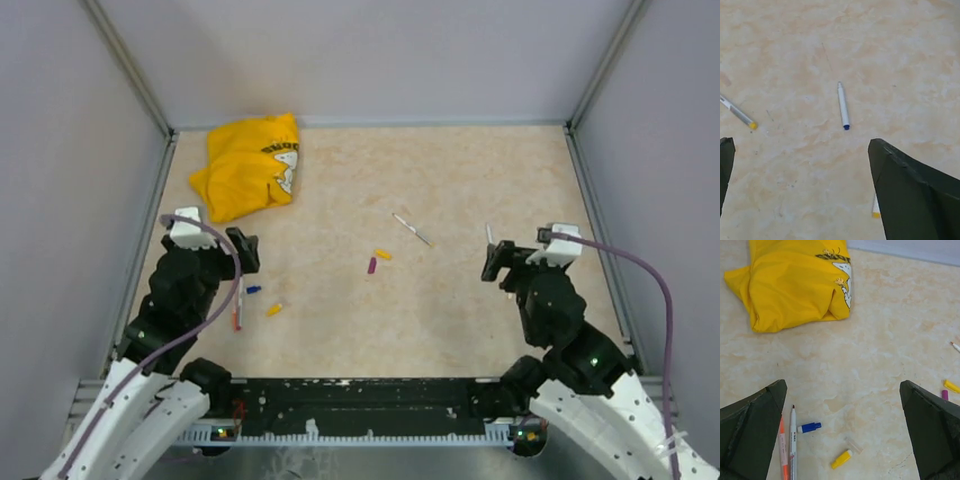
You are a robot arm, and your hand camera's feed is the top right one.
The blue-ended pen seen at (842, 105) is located 27.7 cm from the end effector's fingertips.
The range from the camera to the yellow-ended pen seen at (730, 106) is 45.0 cm.
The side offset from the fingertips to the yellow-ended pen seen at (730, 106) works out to 12.3 cm to the left.
